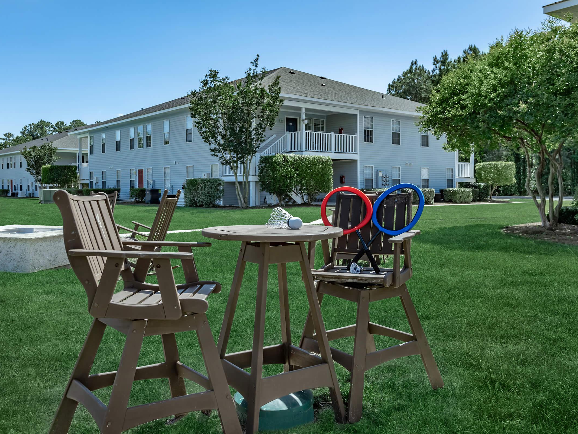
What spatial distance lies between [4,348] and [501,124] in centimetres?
1007

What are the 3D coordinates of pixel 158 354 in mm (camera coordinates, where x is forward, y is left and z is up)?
(3663, 993, -1043)

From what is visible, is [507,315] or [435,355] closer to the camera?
[435,355]

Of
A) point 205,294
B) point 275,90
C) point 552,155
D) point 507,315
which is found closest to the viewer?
point 205,294

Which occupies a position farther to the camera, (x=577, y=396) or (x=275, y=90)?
(x=275, y=90)

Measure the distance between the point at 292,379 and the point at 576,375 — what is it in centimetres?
196

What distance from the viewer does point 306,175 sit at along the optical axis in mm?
21417

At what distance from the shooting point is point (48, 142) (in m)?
42.8

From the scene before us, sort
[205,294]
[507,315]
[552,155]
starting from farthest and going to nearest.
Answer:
[552,155], [507,315], [205,294]

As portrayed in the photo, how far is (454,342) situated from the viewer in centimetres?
388

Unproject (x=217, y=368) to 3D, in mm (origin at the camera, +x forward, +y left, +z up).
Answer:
(2375, 352, -745)

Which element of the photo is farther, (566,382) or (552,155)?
(552,155)

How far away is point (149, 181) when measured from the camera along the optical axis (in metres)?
29.1

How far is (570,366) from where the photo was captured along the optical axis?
3.33 meters

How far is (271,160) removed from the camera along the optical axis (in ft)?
70.2

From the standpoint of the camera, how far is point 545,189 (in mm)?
28105

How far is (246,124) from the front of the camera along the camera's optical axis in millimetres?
20402

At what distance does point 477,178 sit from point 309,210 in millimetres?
17016

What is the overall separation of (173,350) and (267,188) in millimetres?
19038

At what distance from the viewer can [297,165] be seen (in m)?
21.4

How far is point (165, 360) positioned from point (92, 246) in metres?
0.81

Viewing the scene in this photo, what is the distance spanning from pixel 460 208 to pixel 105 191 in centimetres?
2104

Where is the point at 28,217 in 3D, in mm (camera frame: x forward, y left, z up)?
(15783, 8507, -21)
